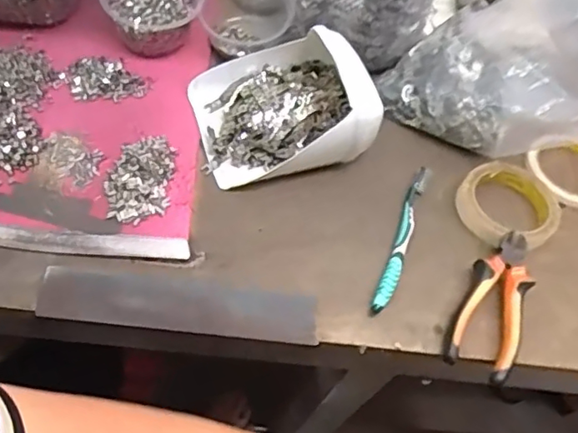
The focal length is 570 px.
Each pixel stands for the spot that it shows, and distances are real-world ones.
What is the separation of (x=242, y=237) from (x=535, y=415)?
972 millimetres

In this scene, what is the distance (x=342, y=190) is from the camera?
61.2cm

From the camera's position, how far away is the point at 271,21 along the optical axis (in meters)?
0.73

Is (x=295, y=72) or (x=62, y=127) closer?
(x=62, y=127)

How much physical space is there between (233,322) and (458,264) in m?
0.23

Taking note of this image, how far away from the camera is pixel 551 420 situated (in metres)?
1.26

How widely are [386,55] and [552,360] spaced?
0.36m

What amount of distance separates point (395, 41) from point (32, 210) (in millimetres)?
431

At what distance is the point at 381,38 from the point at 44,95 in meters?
0.38

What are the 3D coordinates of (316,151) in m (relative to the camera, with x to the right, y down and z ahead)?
(0.026, -0.065, 0.583)

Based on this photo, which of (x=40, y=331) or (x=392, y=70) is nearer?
(x=40, y=331)

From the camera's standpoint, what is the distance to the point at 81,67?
24.15 inches

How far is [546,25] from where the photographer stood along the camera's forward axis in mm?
612

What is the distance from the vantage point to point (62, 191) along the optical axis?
0.54 metres

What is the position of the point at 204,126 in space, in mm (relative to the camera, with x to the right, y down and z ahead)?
(-92, -98, 615)

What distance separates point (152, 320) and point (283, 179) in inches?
8.09

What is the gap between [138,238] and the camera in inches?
20.81

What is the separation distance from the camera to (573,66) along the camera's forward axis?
59.4 cm

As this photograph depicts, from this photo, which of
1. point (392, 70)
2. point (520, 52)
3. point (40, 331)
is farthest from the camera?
point (392, 70)

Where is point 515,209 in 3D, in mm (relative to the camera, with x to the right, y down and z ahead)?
(237, -8, 647)

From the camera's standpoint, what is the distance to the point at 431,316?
556mm

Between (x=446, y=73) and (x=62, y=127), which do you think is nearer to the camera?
(x=62, y=127)

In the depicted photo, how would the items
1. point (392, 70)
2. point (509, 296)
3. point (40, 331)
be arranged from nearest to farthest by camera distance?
point (40, 331)
point (509, 296)
point (392, 70)
